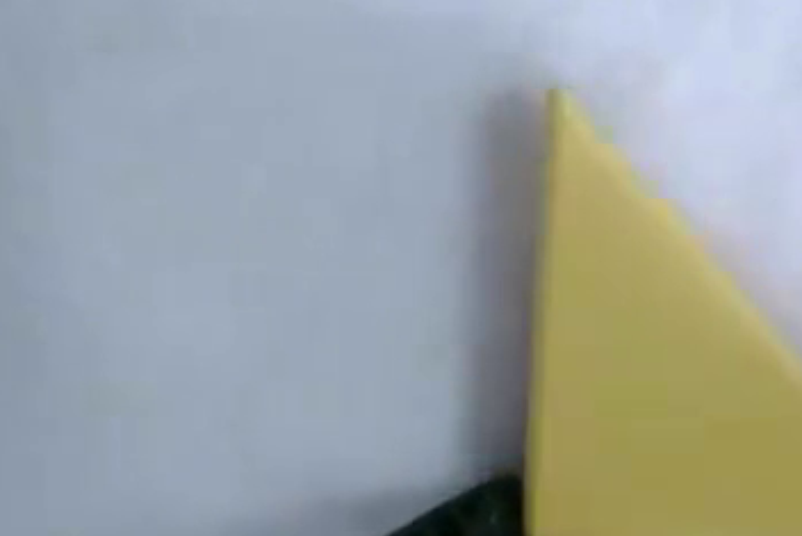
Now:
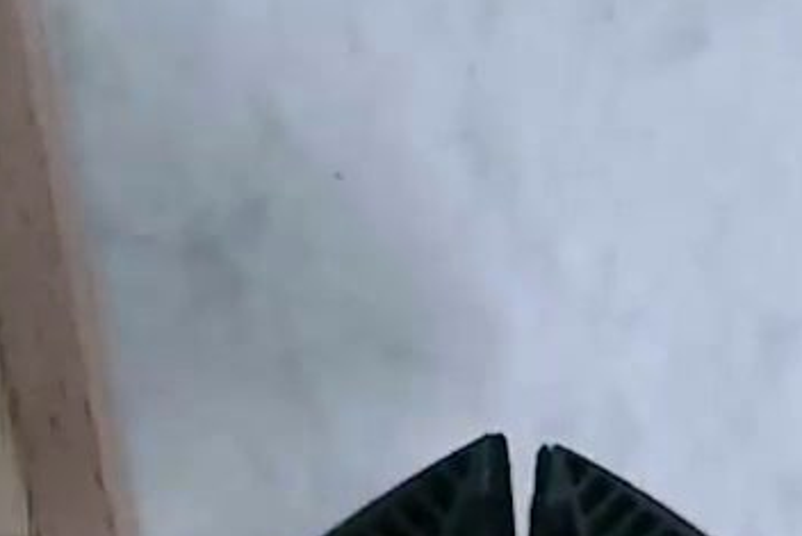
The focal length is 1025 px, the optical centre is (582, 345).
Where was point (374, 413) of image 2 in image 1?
out of view
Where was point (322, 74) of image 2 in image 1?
out of view
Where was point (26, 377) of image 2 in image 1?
out of view
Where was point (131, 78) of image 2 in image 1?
out of view
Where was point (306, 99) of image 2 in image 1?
out of view
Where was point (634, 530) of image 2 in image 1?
on the gripper
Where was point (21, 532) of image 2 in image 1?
out of view
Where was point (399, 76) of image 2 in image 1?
out of view
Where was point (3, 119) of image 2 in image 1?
out of view
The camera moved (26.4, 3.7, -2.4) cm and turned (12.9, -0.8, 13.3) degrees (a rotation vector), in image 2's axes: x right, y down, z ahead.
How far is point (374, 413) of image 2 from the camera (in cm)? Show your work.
Match in image 1: out of view, so can't triangulate
Depth by eye: about 14.5 cm
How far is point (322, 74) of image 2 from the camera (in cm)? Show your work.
Match in image 1: out of view, so can't triangulate
Depth by eye: about 13.4 cm
